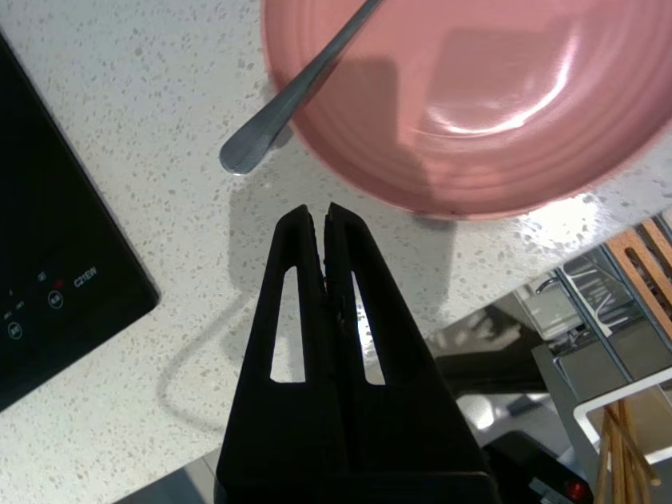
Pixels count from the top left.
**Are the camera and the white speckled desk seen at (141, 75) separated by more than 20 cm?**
yes

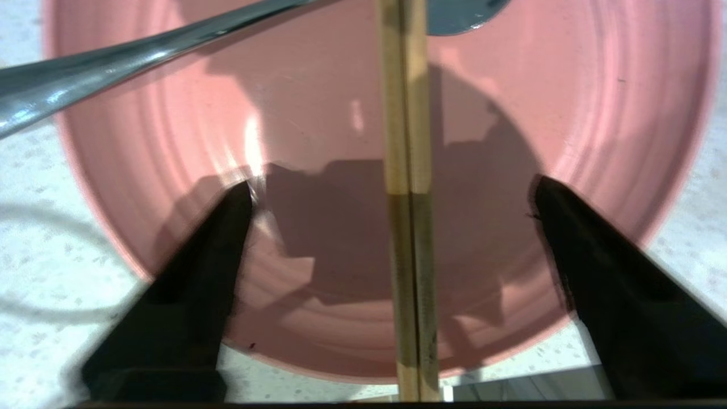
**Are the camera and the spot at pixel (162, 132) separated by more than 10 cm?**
yes

